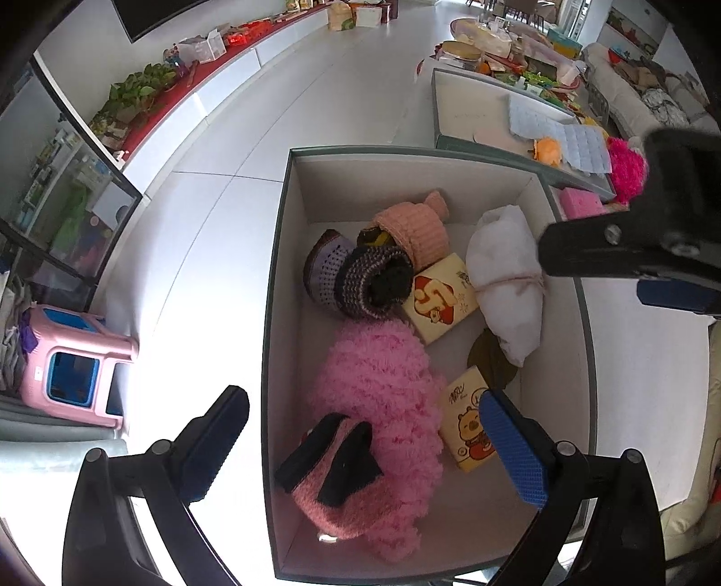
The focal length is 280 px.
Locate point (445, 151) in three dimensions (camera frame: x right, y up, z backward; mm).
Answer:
(64, 108, -185)

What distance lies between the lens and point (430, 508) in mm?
178

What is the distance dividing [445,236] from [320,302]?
0.373 feet

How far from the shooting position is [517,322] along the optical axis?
17.9cm

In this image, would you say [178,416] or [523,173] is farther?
[178,416]

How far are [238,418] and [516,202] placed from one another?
0.855 ft

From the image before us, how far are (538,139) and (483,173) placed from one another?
9.58 inches

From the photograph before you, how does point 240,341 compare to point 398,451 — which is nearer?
point 398,451

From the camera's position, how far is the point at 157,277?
882 mm

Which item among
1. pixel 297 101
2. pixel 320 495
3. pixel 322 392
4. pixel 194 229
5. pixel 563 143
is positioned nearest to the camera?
pixel 320 495

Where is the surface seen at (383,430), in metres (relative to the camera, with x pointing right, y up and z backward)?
(0.013, -0.081, -0.152)

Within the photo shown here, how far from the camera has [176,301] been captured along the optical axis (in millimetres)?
850

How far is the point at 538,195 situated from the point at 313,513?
0.269 m

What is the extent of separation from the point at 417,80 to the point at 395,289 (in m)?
0.402

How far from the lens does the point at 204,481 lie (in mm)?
61

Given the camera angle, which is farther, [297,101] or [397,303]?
[297,101]

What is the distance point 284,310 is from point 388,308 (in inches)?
2.71

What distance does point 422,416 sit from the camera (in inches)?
6.16

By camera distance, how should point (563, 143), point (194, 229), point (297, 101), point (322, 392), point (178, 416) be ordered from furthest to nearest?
point (297, 101) > point (194, 229) > point (178, 416) > point (563, 143) > point (322, 392)

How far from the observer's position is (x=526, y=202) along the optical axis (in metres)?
0.201

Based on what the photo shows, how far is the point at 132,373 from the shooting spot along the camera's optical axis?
2.487ft

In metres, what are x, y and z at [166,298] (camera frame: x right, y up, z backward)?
(-0.720, -0.009, -0.855)

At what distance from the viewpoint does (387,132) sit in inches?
43.13
